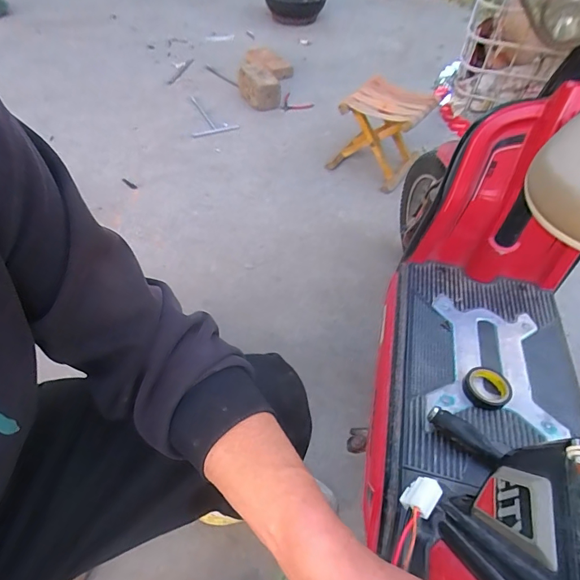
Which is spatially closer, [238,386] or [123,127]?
[238,386]

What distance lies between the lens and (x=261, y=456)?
270mm

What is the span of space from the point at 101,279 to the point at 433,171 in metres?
0.929

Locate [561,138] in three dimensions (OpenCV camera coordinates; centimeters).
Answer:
(25.9, -14.5, 41.2)

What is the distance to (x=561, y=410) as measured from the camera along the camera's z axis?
22.69 inches

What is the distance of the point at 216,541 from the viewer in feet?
2.378

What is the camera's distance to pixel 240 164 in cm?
144.8

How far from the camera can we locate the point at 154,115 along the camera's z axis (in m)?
1.578

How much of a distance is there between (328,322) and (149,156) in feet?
2.878

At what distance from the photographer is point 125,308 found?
11.23 inches

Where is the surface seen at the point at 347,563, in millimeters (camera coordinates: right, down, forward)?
(31, 149, 213)

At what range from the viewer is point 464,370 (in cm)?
60.9

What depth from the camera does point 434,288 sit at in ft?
2.396

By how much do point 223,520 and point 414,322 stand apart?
505 mm

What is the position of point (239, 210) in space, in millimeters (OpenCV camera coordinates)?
(-164, -254, 1310)

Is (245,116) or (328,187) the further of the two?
(245,116)

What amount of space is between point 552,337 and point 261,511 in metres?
0.615

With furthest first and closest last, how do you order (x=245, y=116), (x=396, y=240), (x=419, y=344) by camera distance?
(x=245, y=116)
(x=396, y=240)
(x=419, y=344)

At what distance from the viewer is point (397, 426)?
55.5 cm

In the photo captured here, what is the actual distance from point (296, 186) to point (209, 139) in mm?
419

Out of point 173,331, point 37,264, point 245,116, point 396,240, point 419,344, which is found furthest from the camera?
point 245,116

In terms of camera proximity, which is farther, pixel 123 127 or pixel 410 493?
pixel 123 127

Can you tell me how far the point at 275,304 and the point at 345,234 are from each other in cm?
37.0
